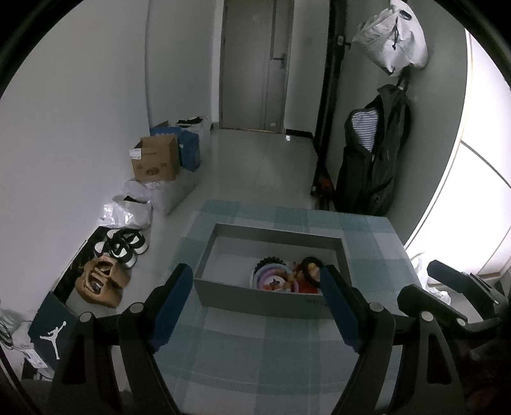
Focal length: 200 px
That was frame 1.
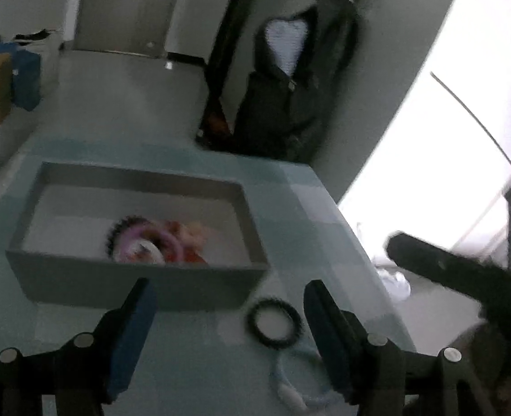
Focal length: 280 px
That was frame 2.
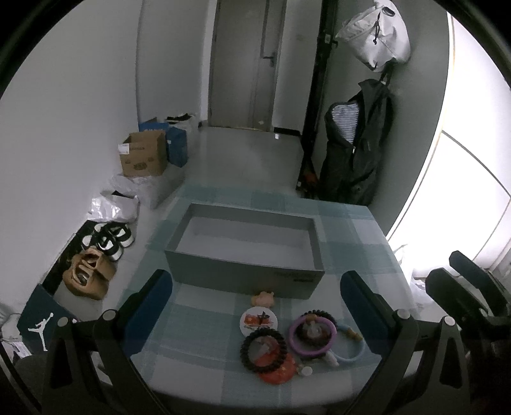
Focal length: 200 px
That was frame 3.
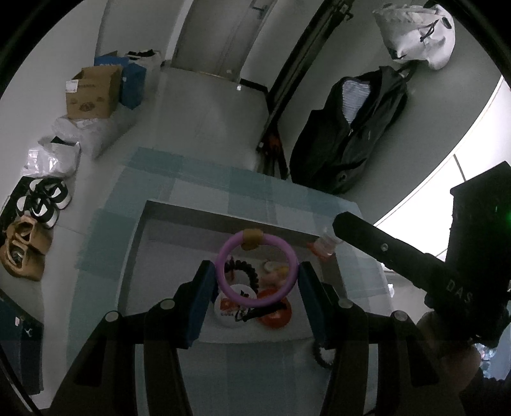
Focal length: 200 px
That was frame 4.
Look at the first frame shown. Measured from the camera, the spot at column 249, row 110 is 87.2 in away.
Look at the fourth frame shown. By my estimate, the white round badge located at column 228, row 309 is 6.0 in from the camera.
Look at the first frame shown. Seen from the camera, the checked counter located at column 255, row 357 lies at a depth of 7.2 in.
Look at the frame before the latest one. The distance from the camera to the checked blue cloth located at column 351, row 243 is 12.8 in.
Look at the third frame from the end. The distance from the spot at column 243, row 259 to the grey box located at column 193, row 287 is 2.4 in.
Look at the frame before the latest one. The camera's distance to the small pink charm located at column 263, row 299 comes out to 8.4 in.
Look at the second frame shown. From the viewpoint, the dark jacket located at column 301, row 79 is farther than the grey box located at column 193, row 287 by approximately 13.4 in.
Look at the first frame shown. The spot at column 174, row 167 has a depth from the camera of 41.2 in.
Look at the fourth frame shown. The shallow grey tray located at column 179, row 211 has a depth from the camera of 5.8 in.
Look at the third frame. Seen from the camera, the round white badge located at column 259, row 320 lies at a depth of 7.8 in.
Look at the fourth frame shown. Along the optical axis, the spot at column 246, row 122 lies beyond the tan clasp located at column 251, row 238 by 47.9 in.
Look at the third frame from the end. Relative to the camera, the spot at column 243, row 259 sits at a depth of 9.1 in.
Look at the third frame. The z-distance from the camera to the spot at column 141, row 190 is 37.4 in.
